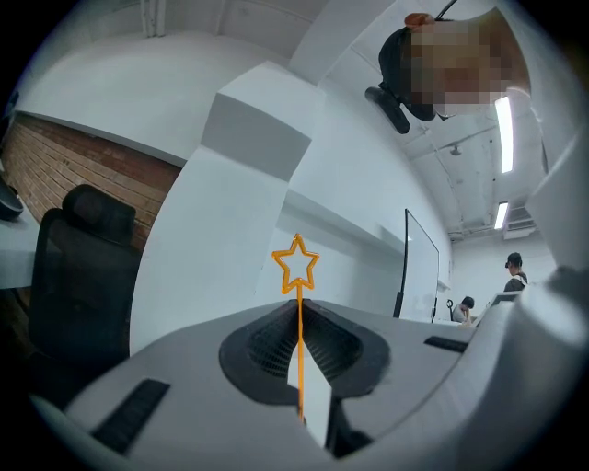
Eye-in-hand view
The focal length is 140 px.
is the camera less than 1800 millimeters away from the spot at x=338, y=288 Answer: yep
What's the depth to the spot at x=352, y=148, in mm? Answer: 903 millimeters
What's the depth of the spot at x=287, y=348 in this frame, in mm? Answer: 82 millimeters
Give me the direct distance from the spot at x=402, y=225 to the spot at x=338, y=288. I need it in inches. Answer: 34.0 inches
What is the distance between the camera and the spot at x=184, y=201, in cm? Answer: 37.8 centimeters
